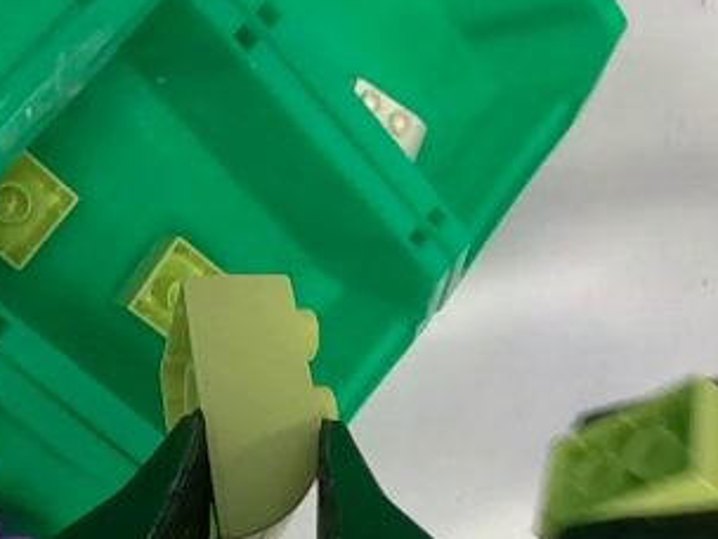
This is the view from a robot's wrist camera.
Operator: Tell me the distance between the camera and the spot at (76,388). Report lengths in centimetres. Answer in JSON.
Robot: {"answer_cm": 25.5}
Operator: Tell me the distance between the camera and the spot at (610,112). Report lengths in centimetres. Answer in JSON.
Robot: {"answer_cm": 47.6}
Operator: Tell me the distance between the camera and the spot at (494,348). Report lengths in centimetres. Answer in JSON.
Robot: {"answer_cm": 44.7}
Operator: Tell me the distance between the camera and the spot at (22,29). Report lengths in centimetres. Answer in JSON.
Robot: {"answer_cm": 30.7}
